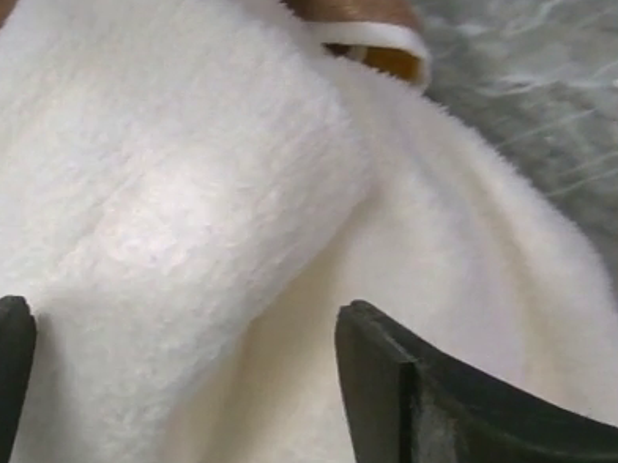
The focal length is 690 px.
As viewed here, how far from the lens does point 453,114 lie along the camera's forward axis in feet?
0.737

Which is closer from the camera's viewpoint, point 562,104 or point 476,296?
point 476,296

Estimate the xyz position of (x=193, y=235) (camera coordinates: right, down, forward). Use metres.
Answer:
(-0.024, 0.001, 0.141)

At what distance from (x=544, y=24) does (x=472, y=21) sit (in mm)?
21

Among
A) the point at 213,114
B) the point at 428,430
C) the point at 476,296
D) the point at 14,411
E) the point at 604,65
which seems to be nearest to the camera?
the point at 428,430

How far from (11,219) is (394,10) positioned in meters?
0.123

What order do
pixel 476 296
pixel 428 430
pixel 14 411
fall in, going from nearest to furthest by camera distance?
pixel 428 430, pixel 14 411, pixel 476 296

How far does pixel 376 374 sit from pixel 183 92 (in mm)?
81

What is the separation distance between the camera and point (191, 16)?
0.546 feet

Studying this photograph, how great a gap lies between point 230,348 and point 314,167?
1.69 inches

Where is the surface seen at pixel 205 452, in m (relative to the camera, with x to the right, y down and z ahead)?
(-0.025, 0.053, 0.161)

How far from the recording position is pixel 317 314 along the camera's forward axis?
162mm

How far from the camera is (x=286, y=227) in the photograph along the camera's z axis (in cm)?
14.6

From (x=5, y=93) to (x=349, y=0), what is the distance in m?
0.101

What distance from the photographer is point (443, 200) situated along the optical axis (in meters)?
0.179

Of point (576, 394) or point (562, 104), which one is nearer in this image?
point (576, 394)

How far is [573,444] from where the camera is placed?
6.9cm

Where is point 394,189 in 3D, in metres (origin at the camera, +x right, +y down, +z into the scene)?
(0.020, -0.010, 0.173)

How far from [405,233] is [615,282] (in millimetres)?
80

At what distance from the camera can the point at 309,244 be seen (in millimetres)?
150

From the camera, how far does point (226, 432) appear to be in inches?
6.39

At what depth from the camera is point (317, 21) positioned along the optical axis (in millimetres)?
205

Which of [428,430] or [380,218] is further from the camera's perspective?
[380,218]
